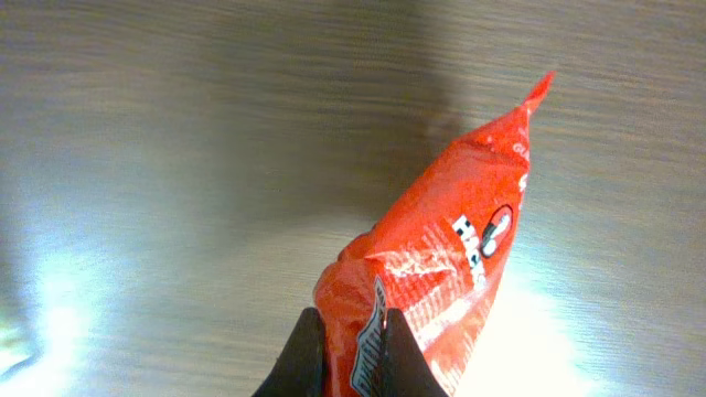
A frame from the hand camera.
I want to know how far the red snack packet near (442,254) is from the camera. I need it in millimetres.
Around 110 millimetres.
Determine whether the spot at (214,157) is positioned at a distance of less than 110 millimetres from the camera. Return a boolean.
False
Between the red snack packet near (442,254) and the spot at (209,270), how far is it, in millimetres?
Around 154 millimetres.
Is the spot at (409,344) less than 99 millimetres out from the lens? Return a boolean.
True
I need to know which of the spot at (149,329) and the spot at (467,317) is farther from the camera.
The spot at (149,329).
